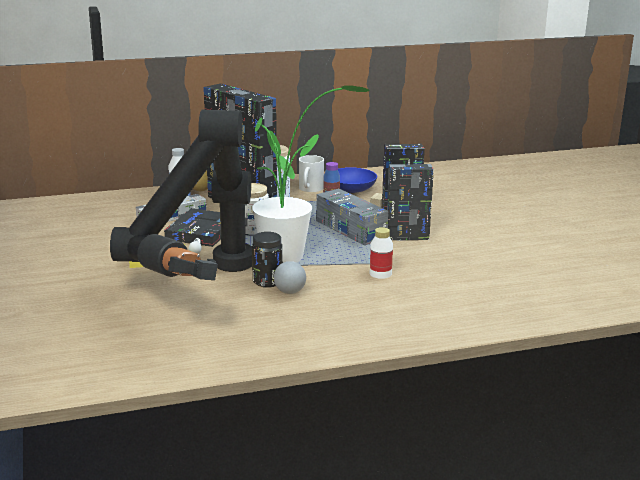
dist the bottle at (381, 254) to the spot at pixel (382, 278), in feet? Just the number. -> 0.2
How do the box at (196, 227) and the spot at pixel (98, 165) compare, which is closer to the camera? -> box at (196, 227)
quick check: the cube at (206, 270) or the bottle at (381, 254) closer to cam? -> cube
